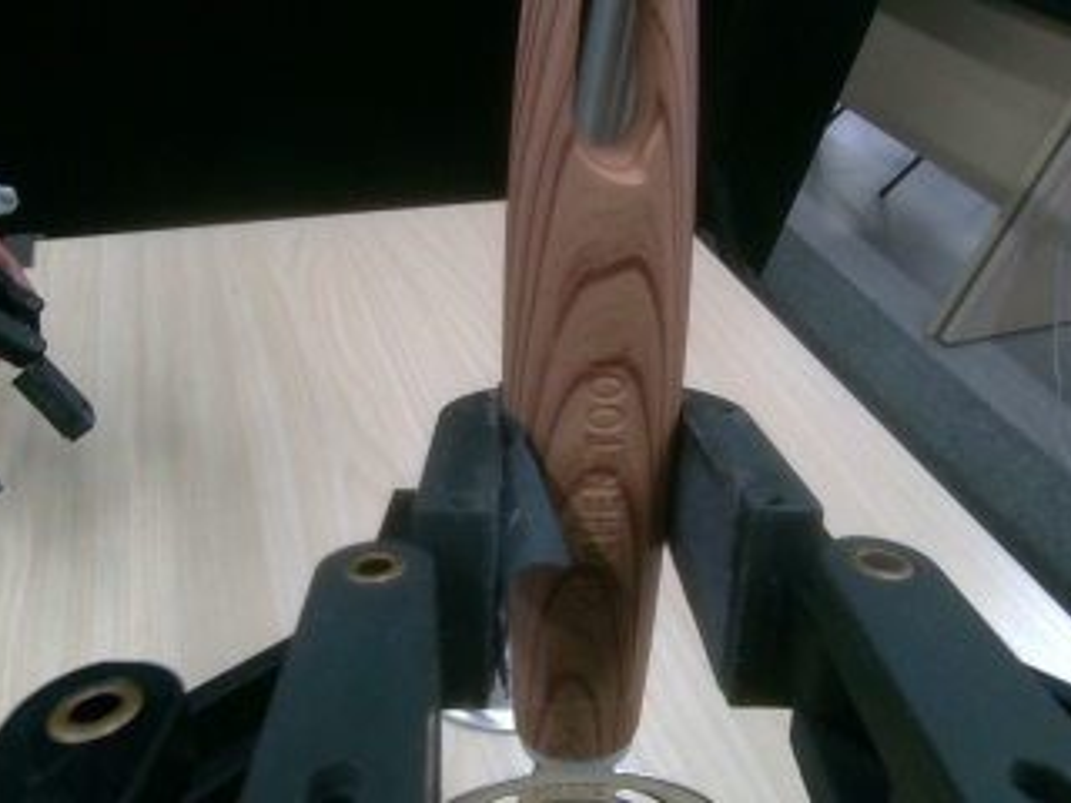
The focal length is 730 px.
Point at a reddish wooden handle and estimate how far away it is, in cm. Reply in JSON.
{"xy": [597, 195], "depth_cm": 8.1}
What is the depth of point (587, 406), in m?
0.090
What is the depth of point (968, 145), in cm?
152.9
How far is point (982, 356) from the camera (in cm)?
165.6
